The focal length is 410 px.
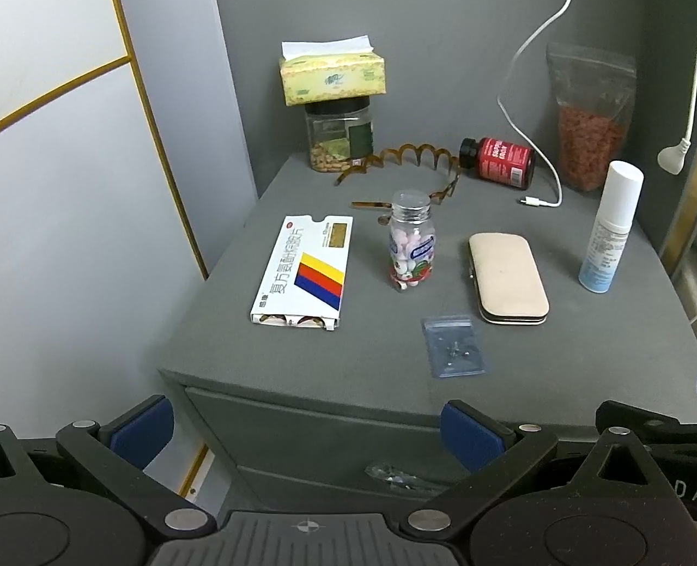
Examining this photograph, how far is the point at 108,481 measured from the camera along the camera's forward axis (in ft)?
0.199

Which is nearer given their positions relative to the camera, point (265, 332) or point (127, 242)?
point (265, 332)

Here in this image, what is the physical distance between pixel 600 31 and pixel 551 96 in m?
0.133

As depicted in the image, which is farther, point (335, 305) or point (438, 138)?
point (438, 138)

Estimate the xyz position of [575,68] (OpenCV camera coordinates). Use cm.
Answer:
(30.2, -28.1, 41.7)

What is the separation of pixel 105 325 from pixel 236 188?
318mm

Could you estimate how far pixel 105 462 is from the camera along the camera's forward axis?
0.068 metres

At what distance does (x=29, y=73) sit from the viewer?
242 millimetres

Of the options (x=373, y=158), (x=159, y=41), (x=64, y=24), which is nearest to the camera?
(x=64, y=24)

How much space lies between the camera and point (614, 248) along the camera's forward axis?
11.81 inches

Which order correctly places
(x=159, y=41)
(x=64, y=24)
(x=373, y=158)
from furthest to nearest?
(x=373, y=158) → (x=159, y=41) → (x=64, y=24)

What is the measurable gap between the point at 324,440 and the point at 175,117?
0.425 m

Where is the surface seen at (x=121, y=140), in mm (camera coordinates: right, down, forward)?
(-245, -162, 379)

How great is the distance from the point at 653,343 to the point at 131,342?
21.91 inches

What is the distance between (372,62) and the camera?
42.3cm

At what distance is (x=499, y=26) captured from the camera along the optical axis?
44.0cm

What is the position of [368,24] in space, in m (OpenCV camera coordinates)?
(0.036, -0.351, 0.473)

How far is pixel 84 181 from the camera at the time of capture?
1.115 feet

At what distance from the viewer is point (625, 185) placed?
0.263 m

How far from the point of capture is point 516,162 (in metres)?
0.449

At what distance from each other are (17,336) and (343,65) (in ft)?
1.451

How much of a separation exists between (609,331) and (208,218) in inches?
20.86

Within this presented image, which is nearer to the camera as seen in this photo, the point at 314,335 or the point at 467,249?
the point at 314,335
